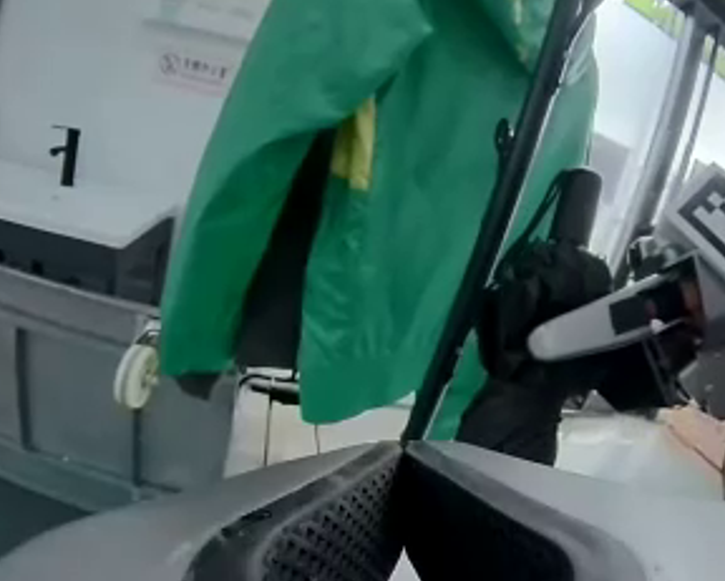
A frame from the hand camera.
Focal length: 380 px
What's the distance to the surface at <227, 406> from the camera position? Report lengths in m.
around 0.869 metres

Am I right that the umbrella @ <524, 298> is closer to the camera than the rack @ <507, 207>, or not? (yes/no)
yes

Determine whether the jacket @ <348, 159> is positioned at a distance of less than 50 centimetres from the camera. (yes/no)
yes

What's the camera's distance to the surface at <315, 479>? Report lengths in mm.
around 84 millimetres

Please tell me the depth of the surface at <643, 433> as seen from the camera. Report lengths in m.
around 1.998 metres

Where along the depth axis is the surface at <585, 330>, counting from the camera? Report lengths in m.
around 0.209 metres

